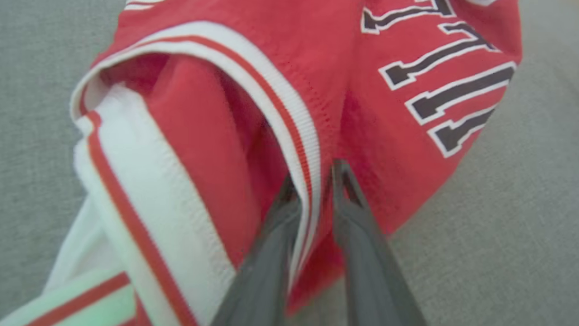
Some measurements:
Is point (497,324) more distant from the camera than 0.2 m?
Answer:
no
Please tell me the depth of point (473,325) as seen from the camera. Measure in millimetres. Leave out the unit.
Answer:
109
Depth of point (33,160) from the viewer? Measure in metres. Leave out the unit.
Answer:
0.113
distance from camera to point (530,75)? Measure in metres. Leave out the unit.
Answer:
0.197
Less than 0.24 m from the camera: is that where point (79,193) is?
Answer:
yes
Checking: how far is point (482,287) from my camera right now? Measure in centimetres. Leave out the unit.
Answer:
11.6
